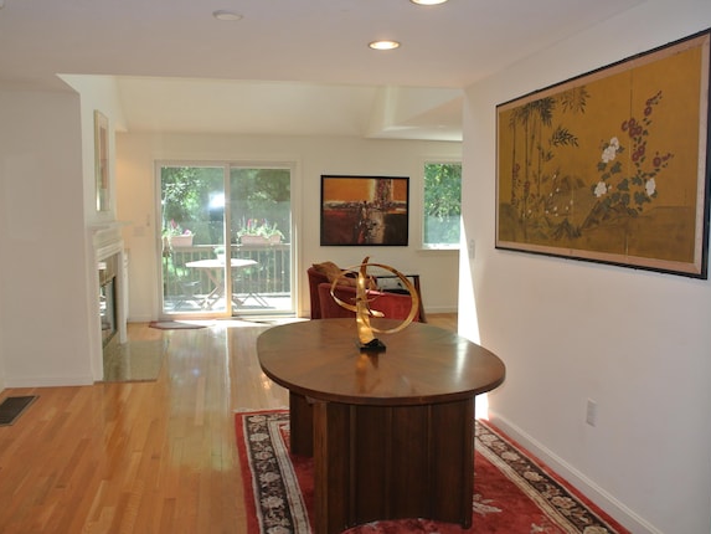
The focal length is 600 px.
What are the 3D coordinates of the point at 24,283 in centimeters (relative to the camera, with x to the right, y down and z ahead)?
(-248, 13, 450)

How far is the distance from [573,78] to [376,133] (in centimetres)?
428

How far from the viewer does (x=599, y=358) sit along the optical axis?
8.83ft

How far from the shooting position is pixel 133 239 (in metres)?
7.14

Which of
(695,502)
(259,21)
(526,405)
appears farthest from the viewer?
(526,405)

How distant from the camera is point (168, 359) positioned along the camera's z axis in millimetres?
5375

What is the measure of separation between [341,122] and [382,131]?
0.77 meters

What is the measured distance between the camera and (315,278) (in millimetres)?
5977

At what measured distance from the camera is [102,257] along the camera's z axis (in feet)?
16.1

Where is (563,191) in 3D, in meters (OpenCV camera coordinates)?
(0.99, -0.36, 2.89)

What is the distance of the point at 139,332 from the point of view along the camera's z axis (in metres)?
6.58

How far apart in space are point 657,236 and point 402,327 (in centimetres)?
108

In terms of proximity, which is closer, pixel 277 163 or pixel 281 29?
pixel 281 29

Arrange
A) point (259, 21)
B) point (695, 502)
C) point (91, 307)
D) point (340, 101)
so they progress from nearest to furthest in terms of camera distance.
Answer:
point (695, 502)
point (259, 21)
point (91, 307)
point (340, 101)

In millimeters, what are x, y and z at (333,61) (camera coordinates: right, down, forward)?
(-123, -1133, 3331)

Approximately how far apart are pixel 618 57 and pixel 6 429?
387 centimetres

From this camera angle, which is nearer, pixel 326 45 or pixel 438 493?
pixel 438 493

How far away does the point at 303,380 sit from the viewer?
2.19 metres

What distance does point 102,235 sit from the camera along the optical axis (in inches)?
194

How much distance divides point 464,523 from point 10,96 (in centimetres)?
416

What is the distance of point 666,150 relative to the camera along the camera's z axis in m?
2.23

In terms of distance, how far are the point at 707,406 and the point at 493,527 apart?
3.21 feet

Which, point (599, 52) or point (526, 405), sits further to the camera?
point (526, 405)
